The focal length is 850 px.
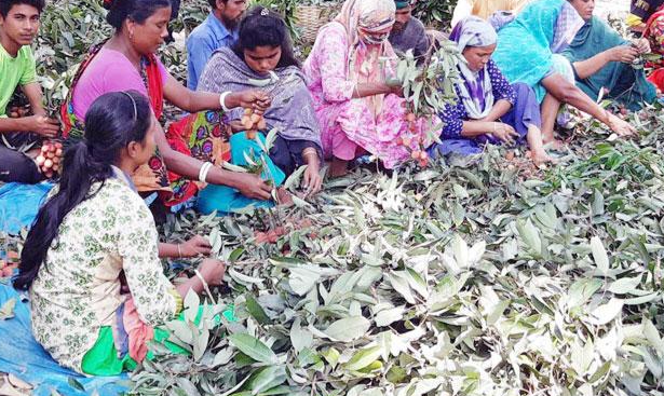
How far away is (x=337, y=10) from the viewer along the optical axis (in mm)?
6068

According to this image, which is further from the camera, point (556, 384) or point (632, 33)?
point (632, 33)

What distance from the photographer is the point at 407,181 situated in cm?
377

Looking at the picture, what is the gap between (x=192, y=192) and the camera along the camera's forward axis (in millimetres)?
3626

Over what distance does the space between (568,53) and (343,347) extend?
132 inches

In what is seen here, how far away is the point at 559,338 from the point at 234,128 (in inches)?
76.3

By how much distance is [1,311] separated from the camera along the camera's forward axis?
2.68 m

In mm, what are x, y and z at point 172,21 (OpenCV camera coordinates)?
(-1056, -1170, 5522)

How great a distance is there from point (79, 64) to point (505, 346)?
9.39ft

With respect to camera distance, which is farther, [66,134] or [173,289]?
[66,134]

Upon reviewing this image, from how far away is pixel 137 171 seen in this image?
3.31m

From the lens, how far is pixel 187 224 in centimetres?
354

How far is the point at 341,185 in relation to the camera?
3878mm

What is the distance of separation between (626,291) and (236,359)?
1149 mm

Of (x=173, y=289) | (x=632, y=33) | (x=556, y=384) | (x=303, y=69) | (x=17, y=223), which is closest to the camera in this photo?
(x=556, y=384)

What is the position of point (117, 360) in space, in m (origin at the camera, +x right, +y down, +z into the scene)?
(-0.66, 0.50, 2.60)

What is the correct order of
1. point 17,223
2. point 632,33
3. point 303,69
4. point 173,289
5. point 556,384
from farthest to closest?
point 632,33 > point 303,69 > point 17,223 > point 173,289 > point 556,384

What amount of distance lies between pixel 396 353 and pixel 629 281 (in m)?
0.78

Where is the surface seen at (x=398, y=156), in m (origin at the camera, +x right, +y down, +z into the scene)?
(0.30, -0.19, 3.93)

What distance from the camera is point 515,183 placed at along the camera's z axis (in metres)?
3.67

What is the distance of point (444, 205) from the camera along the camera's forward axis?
3.54 metres

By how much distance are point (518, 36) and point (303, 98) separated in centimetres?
132

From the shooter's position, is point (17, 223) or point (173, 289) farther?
point (17, 223)
